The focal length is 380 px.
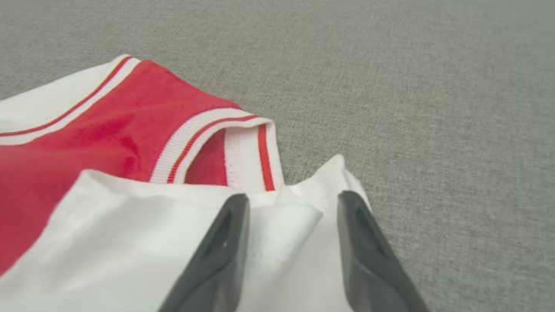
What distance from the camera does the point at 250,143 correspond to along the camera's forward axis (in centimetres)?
15.6

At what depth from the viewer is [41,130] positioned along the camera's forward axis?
17.4cm

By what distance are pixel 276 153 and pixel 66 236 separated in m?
0.079

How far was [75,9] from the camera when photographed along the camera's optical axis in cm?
28.1

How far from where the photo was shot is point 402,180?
13.9cm

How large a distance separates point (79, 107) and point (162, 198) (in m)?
0.092

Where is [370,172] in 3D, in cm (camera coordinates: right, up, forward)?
(3.6, -0.6, 14.4)

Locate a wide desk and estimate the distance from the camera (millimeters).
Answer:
(526,94), 160 millimeters

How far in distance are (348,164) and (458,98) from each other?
0.199 ft

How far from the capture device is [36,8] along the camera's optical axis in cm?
29.5

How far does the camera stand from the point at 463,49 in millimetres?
186

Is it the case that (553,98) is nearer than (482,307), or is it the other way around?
(482,307)

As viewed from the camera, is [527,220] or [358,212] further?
[527,220]

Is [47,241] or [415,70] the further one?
[415,70]

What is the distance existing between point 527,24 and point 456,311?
0.534ft

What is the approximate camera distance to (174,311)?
0.239 ft

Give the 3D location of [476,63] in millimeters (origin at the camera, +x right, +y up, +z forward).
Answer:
(95, 44, 177)

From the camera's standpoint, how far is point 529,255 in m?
0.115
